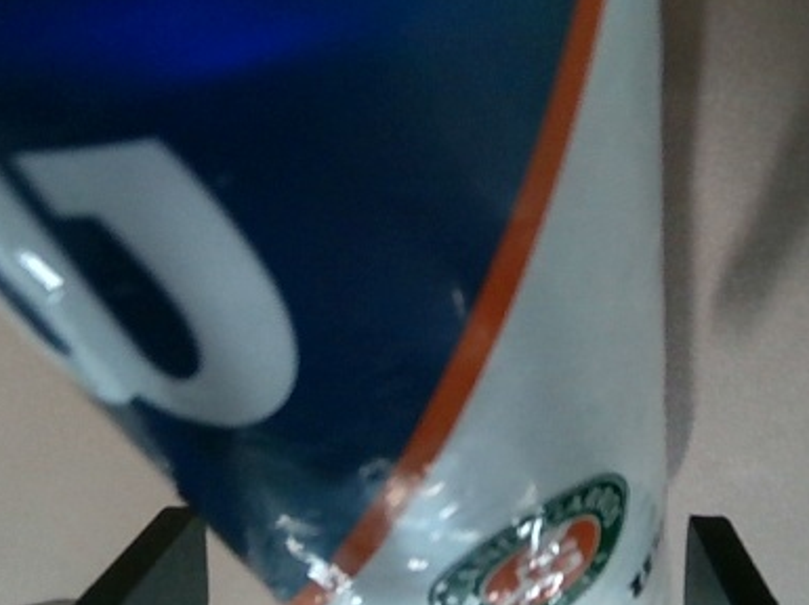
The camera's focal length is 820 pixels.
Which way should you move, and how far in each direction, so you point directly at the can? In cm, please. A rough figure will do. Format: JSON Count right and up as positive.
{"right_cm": -1, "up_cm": 9}
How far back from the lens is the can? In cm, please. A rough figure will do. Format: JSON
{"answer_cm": 7}
